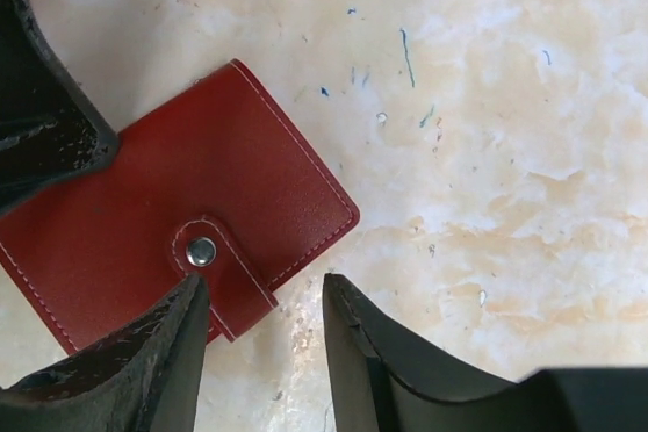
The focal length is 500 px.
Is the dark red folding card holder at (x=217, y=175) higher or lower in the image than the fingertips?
higher
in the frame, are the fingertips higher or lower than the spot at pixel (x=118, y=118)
lower
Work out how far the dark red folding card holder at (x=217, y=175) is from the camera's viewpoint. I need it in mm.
176
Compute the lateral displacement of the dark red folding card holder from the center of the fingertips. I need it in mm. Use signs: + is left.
18
